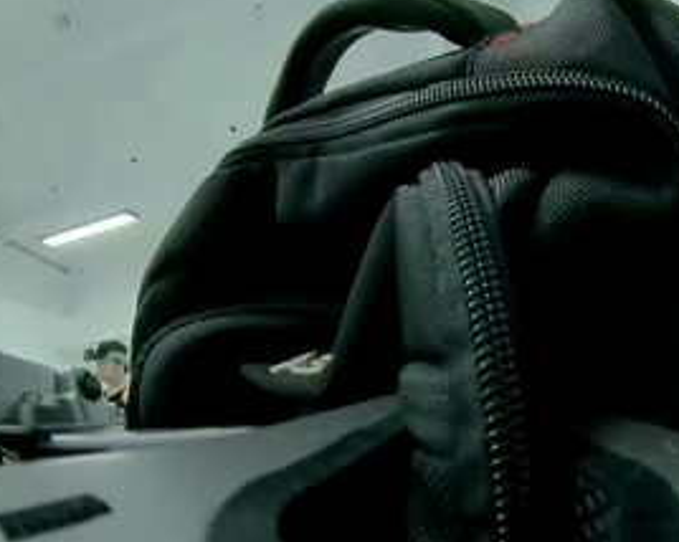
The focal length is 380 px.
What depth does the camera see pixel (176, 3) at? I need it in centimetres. 207.4
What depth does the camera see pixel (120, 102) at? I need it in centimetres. 282.8
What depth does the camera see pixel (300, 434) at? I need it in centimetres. 9.0
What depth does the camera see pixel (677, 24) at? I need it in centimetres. 6.8
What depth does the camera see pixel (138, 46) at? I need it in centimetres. 235.2
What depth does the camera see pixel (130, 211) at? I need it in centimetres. 377.9
